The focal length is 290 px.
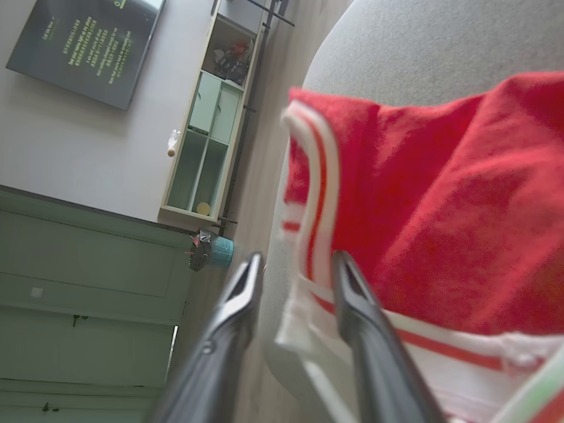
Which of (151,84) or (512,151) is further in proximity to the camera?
(151,84)

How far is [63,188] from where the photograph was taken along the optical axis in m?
2.113

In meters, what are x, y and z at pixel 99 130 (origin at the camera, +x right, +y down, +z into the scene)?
(-1.388, -0.620, 2.237)

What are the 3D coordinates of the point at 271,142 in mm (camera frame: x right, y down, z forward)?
(-62, -429, 1822)

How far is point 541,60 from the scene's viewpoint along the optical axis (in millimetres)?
133

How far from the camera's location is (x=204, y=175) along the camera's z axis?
7.465 feet

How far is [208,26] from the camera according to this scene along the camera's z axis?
8.044 feet

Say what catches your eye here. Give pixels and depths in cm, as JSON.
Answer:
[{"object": "dark wall screen", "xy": [86, 47], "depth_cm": 211.5}]

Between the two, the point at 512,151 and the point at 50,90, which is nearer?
the point at 512,151

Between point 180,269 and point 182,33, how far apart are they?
2.036 m

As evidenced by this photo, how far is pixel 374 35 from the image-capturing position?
300 mm

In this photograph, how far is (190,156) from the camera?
7.325ft

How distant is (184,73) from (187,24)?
416 mm

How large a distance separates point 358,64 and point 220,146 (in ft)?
6.527

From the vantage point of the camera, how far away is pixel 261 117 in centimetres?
219.0

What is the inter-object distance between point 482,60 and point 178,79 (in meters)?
2.619

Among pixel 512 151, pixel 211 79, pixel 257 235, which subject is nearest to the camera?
pixel 512 151

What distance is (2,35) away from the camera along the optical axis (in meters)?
1.980
